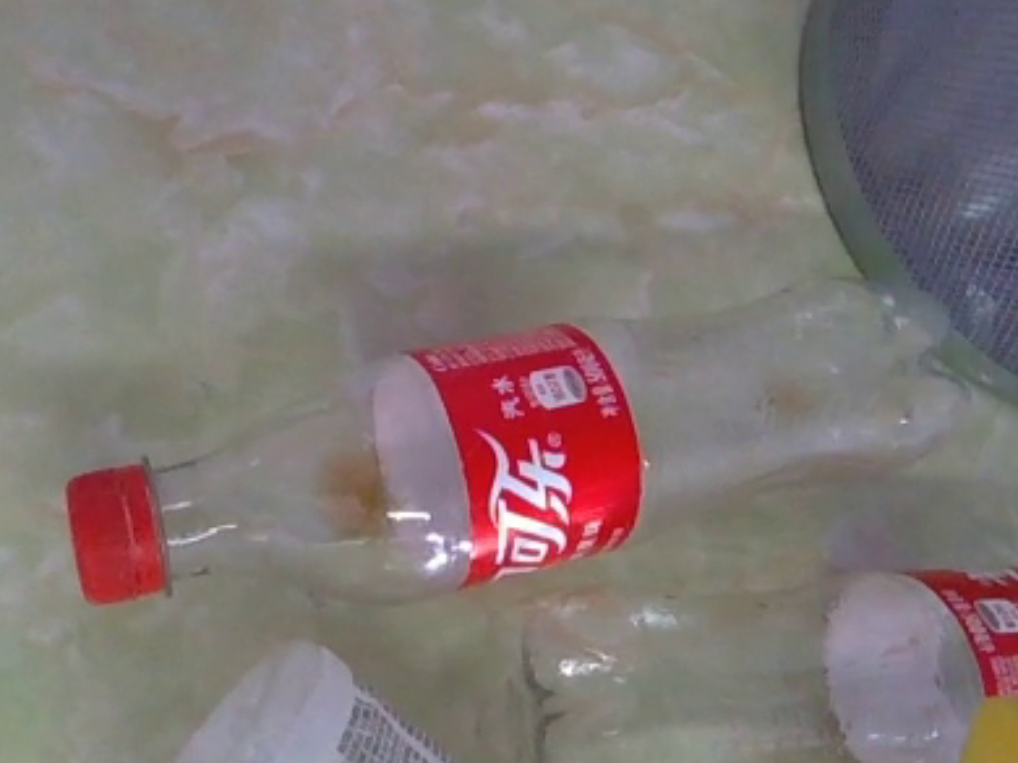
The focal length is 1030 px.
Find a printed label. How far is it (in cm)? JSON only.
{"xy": [536, 401], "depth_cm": 24.0}
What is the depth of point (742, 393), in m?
0.264
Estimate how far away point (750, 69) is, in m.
0.364
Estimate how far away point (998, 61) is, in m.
0.292
